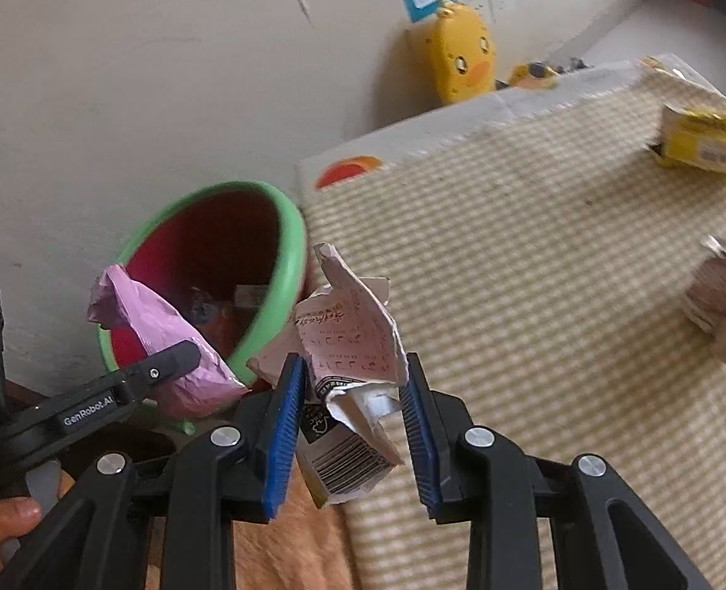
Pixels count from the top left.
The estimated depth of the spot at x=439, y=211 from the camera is 30.7 cm.
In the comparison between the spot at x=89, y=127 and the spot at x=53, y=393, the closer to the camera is the spot at x=89, y=127.
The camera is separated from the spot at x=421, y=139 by 35.1 cm.
